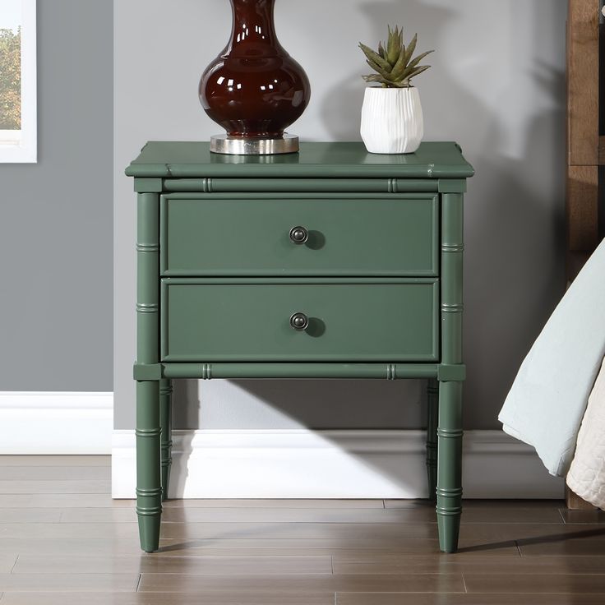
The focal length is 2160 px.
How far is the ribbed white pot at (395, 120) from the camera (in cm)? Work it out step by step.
Opposite edges: (391, 87), (391, 154)
Actual size ~ 11.4 cm
Apparent size = 154 - 87 = 67 px
Depth = focal length * actual size / apparent size = 2160 * 11.4 / 67 = 367.5 cm
